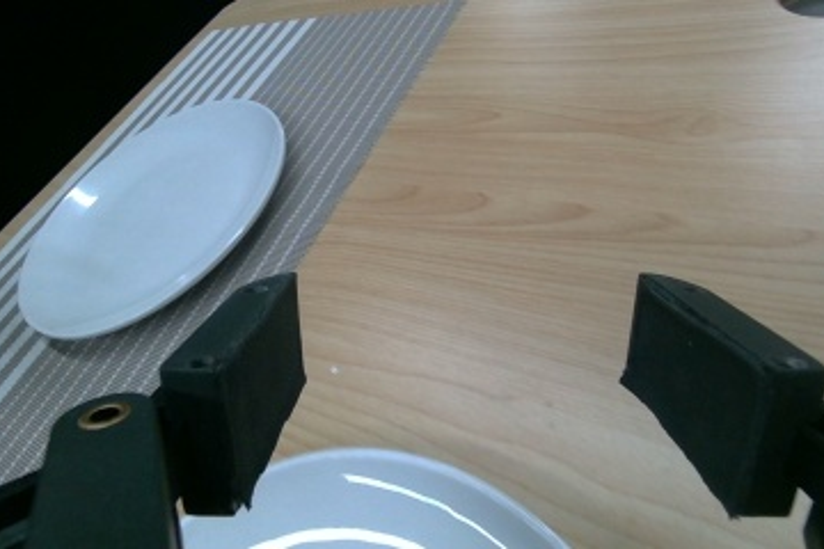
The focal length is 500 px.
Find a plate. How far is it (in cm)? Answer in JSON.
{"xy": [161, 209], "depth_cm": 34.9}
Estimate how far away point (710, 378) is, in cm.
7.4
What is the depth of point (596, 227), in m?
0.219
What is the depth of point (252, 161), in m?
0.337
